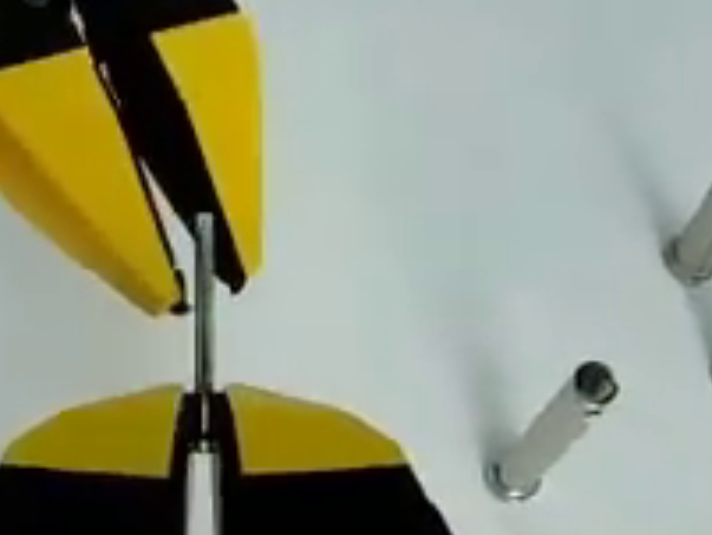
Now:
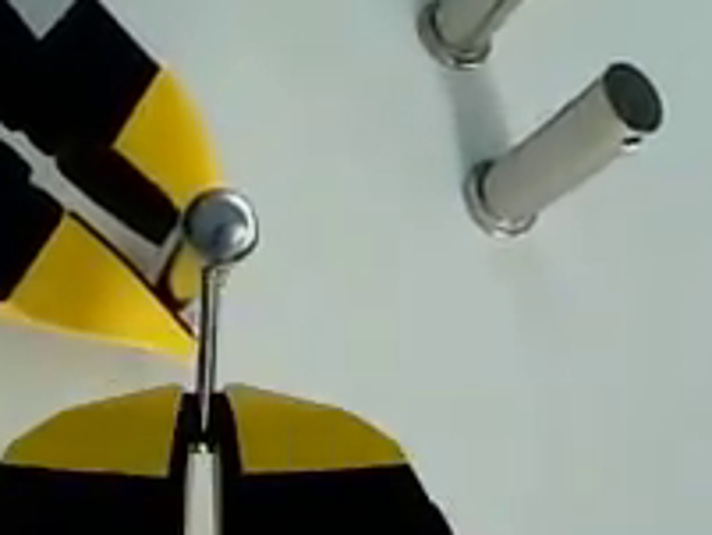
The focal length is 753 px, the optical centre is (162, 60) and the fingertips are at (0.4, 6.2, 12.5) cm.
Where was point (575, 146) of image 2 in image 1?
out of view
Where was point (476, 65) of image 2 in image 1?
[709, 281]
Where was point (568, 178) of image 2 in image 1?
out of view
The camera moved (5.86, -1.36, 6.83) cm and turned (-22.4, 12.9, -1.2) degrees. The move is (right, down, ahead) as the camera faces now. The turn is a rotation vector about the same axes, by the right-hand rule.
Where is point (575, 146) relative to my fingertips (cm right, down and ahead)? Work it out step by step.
Match in image 1: out of view, so can't triangulate
Depth by eye ~ 16.5 cm
Right of the camera ~ 10.2 cm
Down from the camera ~ 2.1 cm
Offset = (right, down, depth) - fingertips = (10.2, 2.1, 16.5) - (0.4, 6.2, 12.5) = (9.8, -4.1, 4.0) cm
Is that point where the fingertips would close? no
